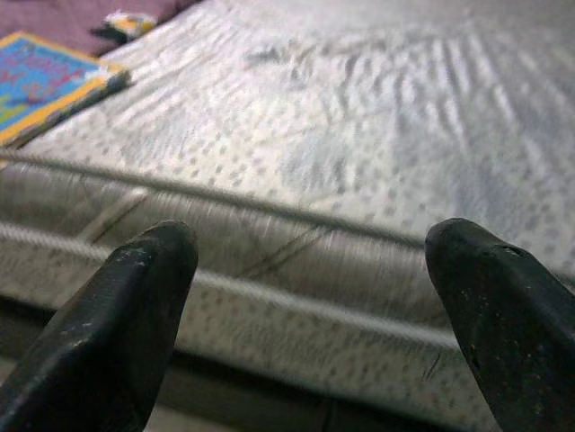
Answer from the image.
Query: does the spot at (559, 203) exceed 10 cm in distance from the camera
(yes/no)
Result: Yes
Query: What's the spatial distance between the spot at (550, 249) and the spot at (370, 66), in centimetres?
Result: 38
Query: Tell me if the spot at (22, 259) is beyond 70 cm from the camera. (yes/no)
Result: No
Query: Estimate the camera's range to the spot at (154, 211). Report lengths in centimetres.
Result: 30
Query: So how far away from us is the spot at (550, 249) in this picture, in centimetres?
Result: 27
